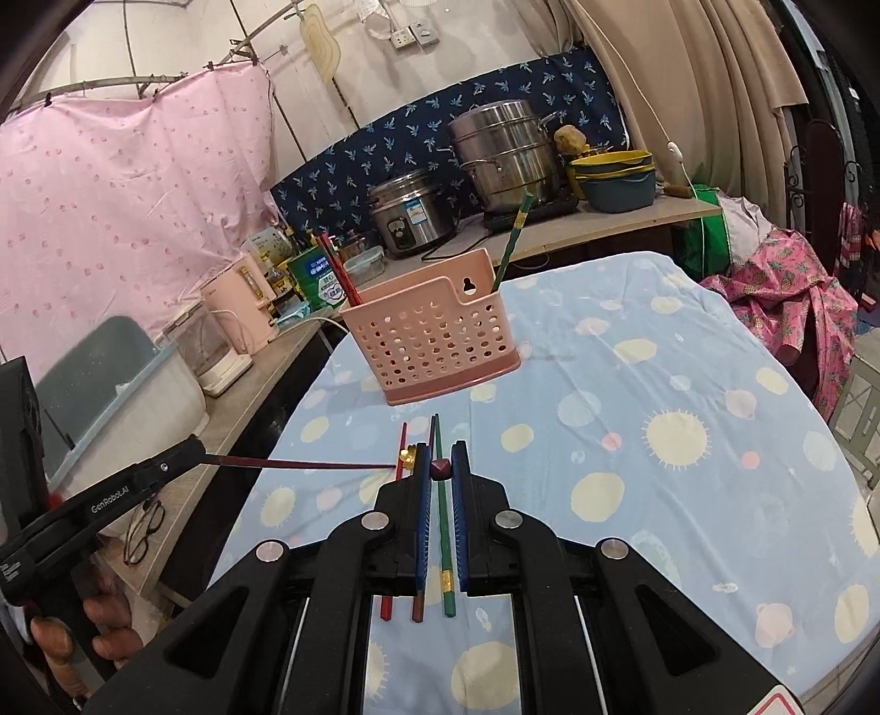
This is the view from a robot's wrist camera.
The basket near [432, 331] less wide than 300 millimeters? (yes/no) Yes
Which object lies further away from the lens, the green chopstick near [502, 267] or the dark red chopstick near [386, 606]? The green chopstick
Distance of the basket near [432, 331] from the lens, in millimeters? 391 millimeters
